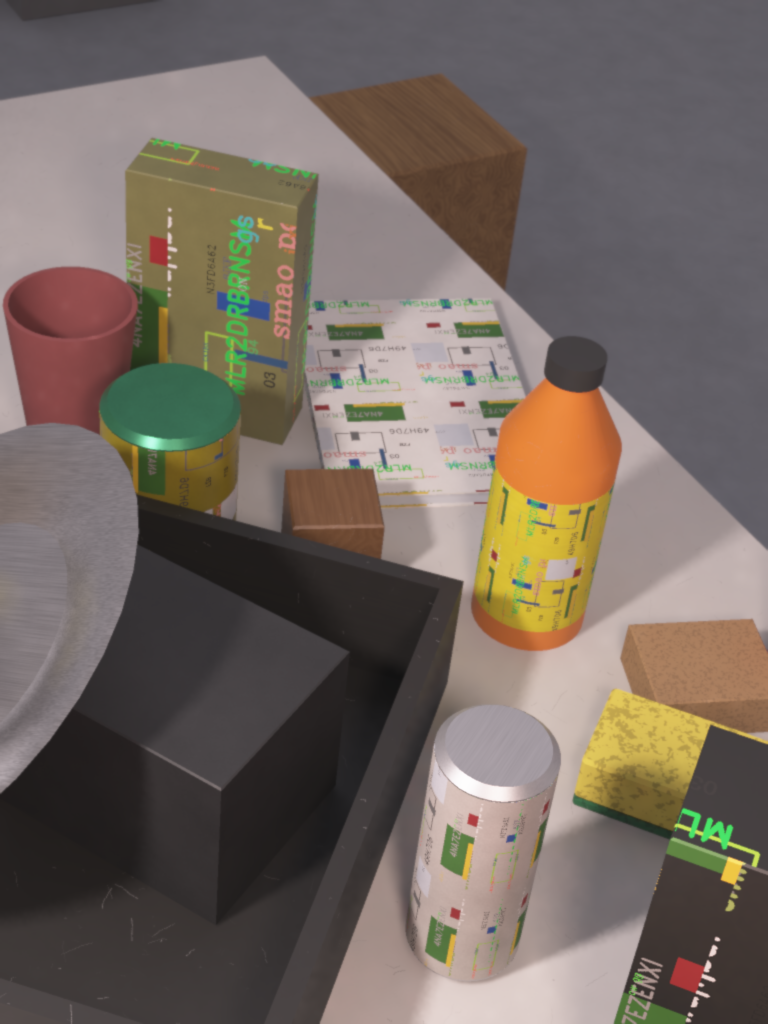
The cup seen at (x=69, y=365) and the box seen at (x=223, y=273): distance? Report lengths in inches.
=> Taking depth into account, the cup seen at (x=69, y=365) and the box seen at (x=223, y=273) are 4.2 inches apart.
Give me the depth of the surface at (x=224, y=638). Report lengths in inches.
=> The surface at (x=224, y=638) lies at roughly 31.4 inches from the camera.
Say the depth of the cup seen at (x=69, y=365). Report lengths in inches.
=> The depth of the cup seen at (x=69, y=365) is 37.8 inches.
